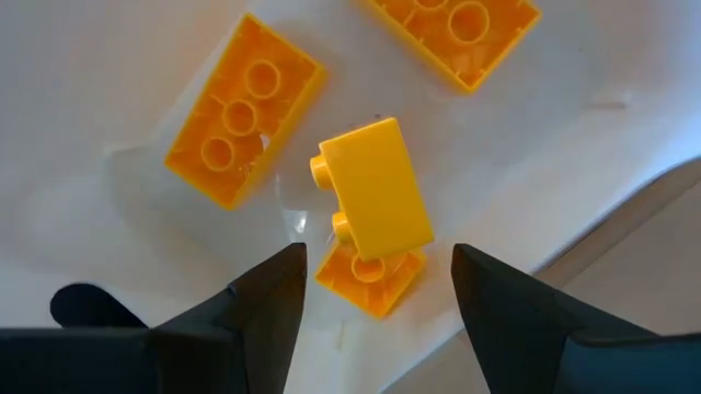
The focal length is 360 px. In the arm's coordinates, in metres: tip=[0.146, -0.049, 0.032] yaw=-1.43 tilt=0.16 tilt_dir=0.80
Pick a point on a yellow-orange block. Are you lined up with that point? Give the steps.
Yellow-orange block: at (266, 78)
Where the gripper would land: (386, 262)
Error right in the picture ≈ -0.044 m
Error up in the picture ≈ 0.058 m
Picture right, in the arm's axes = (cos(yaw), sin(yaw)) = (cos(-1.43), sin(-1.43)) = (0.140, -0.990)
Picture up, in the arm's axes = (-sin(yaw), cos(yaw)) = (0.990, 0.140)
Move = error right · picture right + error up · picture up = -0.044 · (0.140, -0.990) + 0.058 · (0.990, 0.140) = (0.051, 0.052) m
New position = tip + move = (0.146, -0.049) + (0.051, 0.052) = (0.197, 0.003) m
Length of the move = √(0.051² + 0.052²) = 0.073 m
Lined up (within 0.02 m)? 0.073 ≥ 0.02, so no
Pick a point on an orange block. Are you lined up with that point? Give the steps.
Orange block: at (370, 282)
Where the gripper would land: (386, 262)
Error right in the picture ≈ -0.006 m
Error up in the picture ≈ -0.023 m
Picture right, in the arm's axes = (cos(yaw), sin(yaw)) = (cos(-1.43), sin(-1.43)) = (0.140, -0.990)
Picture up, in the arm's axes = (-sin(yaw), cos(yaw)) = (0.990, 0.140)
Move = error right · picture right + error up · picture up = -0.006 · (0.140, -0.990) + (-0.023) · (0.990, 0.140) = (-0.024, 0.003) m
New position = tip + move = (0.146, -0.049) + (-0.024, 0.003) = (0.122, -0.046) m
Length of the move = √((-0.024)² + 0.003²) = 0.024 m
Lined up (within 0.02 m)? 0.024 ≥ 0.02, so no
